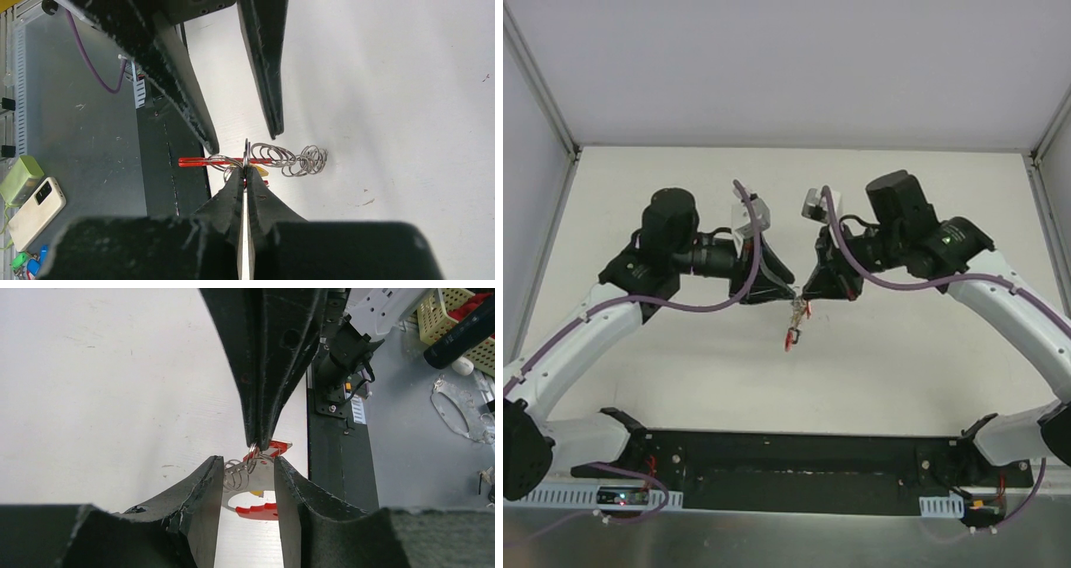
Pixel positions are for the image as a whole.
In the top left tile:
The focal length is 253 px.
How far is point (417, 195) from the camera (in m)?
0.33
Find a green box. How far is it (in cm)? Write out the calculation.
Location: (20, 178)
Edges: (8, 172), (33, 190)
Span in pixels = sqrt((33 - 8)^2 + (190 - 172)^2) = 31 px
Actual span: about 7.2 cm
Depth = focal length * actual span / span in pixels = 253 * 7.2 / 31 = 58.8 cm
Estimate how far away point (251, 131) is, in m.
0.42
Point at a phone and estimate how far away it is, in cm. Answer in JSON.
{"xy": [35, 204], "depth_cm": 55.7}
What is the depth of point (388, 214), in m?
0.33
